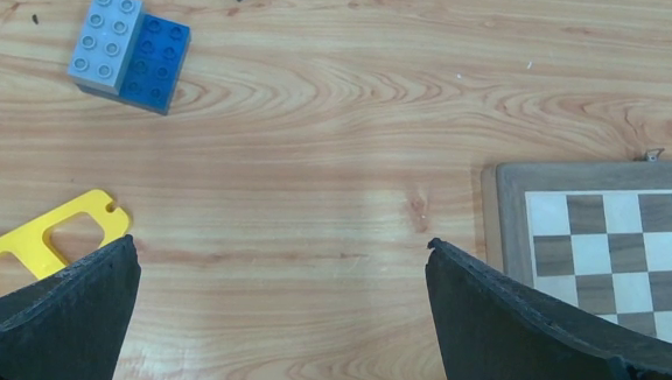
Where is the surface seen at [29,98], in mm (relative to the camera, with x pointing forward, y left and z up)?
(341, 220, 66)

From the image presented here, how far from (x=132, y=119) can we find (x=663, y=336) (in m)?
0.426

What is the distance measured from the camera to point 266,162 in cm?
37.4

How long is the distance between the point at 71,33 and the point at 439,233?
1.032 ft

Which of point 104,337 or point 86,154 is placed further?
point 86,154

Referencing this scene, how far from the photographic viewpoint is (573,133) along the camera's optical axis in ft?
1.429

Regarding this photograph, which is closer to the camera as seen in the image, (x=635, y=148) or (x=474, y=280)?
(x=474, y=280)

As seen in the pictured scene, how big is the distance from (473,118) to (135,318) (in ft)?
0.981

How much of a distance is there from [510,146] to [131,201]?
29.8cm

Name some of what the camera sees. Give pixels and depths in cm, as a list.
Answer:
- board [646, 232]: 40.9 cm
- grey-blue block [125, 51]: 32.4 cm

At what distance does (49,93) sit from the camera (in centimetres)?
34.5

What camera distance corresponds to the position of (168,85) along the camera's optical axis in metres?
0.345

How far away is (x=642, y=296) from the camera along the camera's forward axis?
15.74 inches

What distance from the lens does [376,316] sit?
1.239 feet

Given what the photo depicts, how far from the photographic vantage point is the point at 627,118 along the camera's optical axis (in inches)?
17.69

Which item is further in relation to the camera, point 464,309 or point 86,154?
point 86,154

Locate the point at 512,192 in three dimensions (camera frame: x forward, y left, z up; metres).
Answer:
(0.388, -0.129, -0.002)

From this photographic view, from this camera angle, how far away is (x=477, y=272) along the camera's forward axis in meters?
0.118
